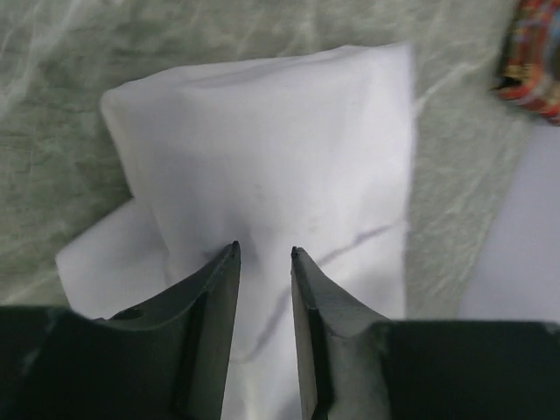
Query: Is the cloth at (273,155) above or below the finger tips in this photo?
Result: Above
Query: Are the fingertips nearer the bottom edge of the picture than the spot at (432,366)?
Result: No
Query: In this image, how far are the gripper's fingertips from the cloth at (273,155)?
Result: Roughly 6.1 centimeters
